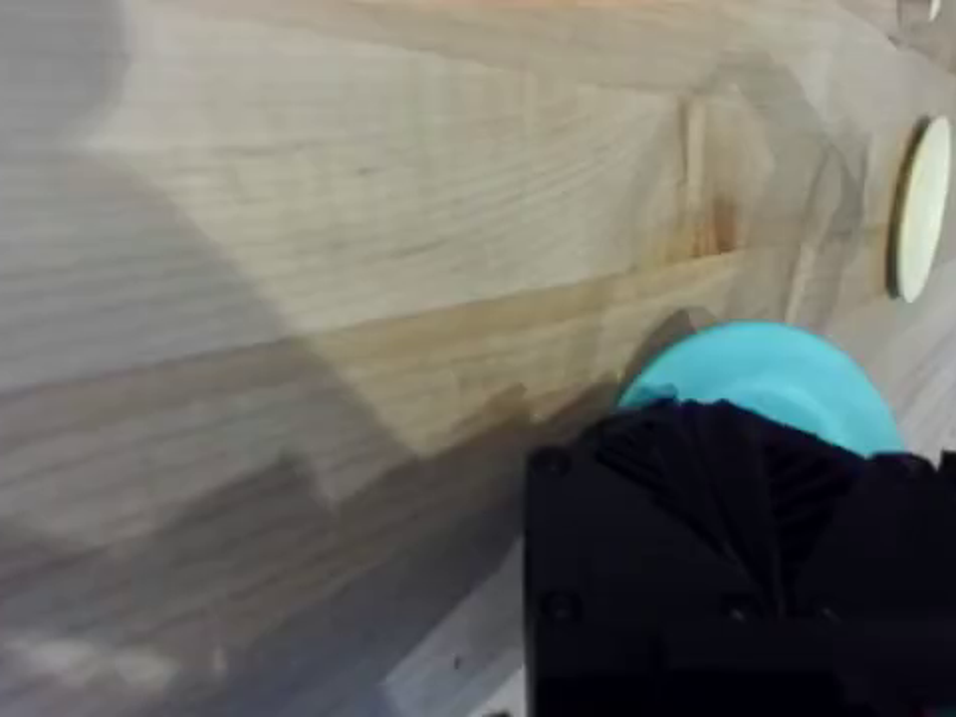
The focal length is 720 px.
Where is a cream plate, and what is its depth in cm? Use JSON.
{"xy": [919, 206], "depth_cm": 45.7}
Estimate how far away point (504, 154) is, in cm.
14.7
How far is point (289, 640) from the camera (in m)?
0.127
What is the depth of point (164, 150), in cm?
9.5
